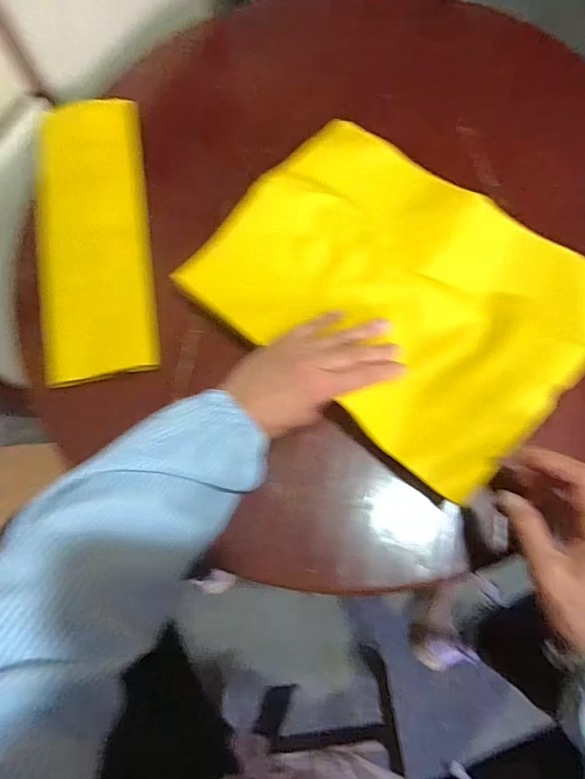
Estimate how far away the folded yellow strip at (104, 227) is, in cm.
50.9
